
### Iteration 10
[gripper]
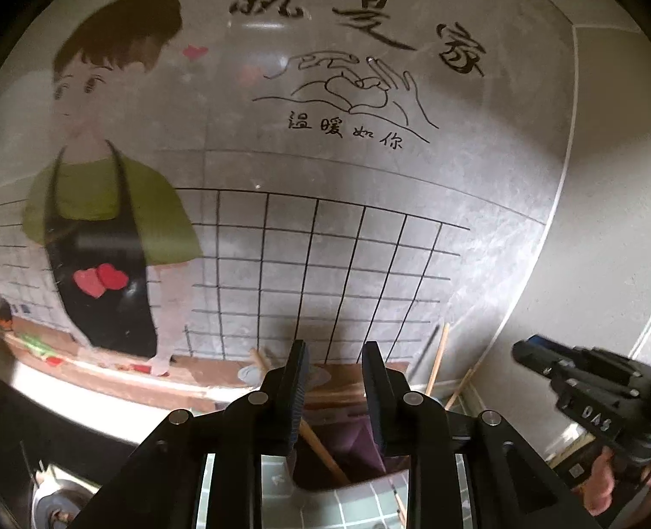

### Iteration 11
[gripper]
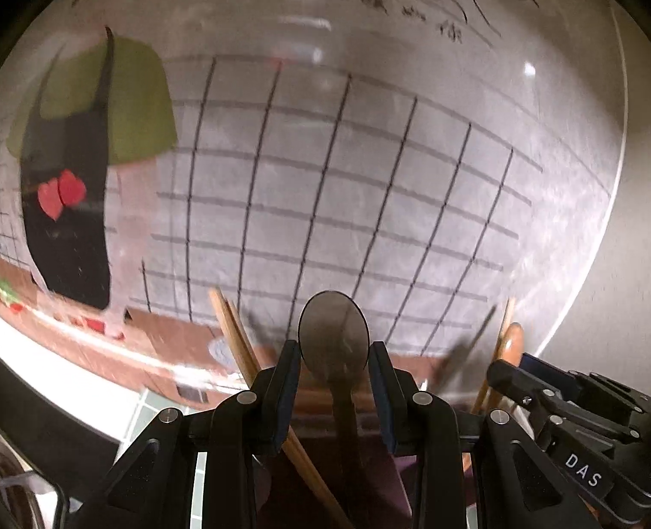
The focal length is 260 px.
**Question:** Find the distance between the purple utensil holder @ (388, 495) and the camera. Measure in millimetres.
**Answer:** About 121 millimetres.

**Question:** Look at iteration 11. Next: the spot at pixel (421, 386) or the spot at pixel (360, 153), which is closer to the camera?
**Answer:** The spot at pixel (360, 153).

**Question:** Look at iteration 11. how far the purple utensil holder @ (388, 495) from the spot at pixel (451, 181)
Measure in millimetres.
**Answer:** About 214 millimetres.

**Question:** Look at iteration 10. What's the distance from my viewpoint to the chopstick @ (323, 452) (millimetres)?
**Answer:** About 225 millimetres.

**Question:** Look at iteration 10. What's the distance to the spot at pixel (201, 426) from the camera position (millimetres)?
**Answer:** About 66 millimetres.

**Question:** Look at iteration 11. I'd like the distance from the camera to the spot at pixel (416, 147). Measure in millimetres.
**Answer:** About 143 millimetres.

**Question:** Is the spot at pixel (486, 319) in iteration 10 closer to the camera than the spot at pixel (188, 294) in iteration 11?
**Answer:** No.

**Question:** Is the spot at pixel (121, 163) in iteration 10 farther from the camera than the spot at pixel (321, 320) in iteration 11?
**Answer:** Yes.

